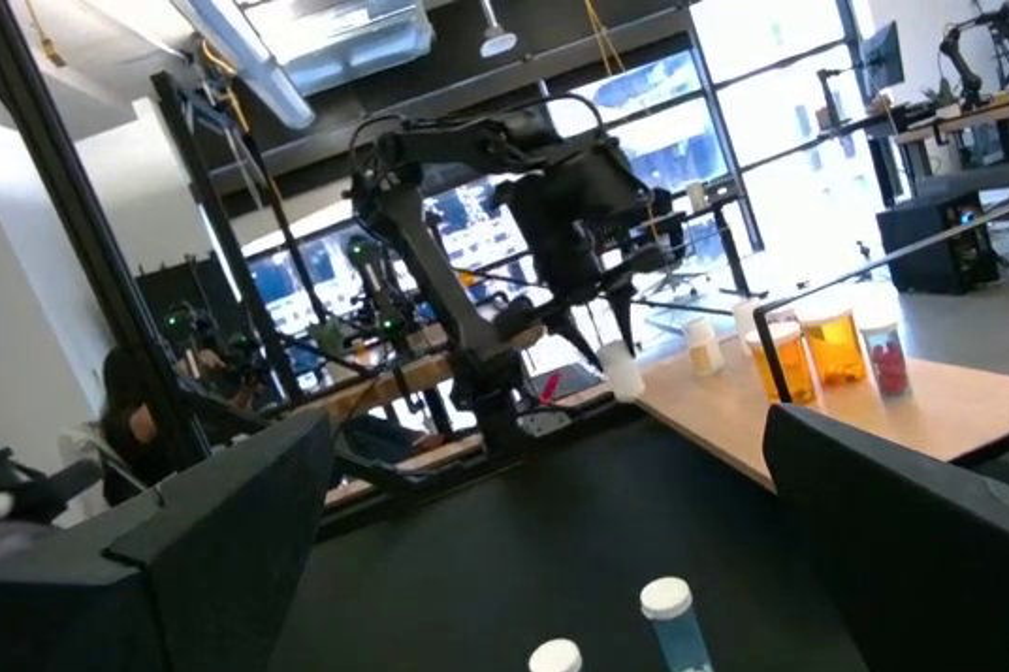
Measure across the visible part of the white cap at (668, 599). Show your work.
Actual span ≈ 2.7 cm
Opposite edges: (640, 599), (691, 599)
Span in the image = 691 - 640 = 51 px
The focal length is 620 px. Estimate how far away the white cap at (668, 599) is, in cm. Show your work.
Depth = focal length × actual span / span in the image = 620 × 2.7 / 51 = 32.8 cm
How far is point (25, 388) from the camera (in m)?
3.263
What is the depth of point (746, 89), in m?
4.196
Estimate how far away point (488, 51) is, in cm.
423.5
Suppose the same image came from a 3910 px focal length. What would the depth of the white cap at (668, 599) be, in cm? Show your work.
Depth = focal length × actual span / span in the image = 3910 × 2.7 / 51 = 207.0 cm
